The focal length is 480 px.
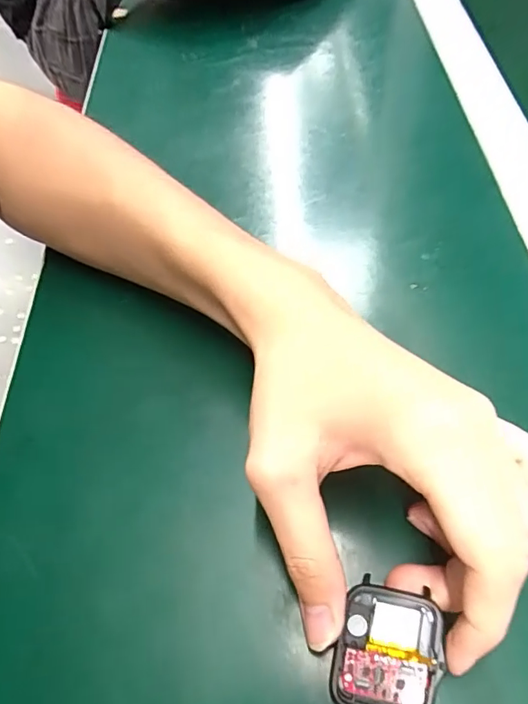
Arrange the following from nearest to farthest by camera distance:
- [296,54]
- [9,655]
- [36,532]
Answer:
1. [9,655]
2. [36,532]
3. [296,54]

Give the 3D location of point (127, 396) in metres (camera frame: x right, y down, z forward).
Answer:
(-0.069, 0.025, 0.253)

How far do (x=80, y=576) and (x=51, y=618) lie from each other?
0.02 m

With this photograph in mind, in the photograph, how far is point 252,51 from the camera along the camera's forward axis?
47.2cm

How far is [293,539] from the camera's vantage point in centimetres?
16.7

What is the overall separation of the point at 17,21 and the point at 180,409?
3.424 ft

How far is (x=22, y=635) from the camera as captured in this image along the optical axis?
186mm

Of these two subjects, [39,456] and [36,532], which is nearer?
[36,532]

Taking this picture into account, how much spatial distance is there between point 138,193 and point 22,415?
0.417ft

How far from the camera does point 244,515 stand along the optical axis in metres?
0.20

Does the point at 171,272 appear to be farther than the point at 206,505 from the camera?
Yes

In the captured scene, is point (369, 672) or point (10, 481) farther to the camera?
point (10, 481)

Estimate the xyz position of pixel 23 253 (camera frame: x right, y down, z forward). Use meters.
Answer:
(-0.688, -0.265, 1.526)

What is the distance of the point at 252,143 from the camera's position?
37.5 centimetres

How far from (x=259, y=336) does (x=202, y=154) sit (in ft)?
0.76

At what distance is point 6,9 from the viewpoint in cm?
101.6

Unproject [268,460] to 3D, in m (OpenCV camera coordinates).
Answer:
(0.002, 0.041, 0.174)

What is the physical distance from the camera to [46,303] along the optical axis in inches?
11.83

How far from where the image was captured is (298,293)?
8.35 inches

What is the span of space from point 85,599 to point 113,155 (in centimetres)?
22.7

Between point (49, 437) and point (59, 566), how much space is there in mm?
66

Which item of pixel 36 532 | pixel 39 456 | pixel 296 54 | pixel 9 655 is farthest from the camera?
pixel 296 54

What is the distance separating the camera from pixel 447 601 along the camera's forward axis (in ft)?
0.54
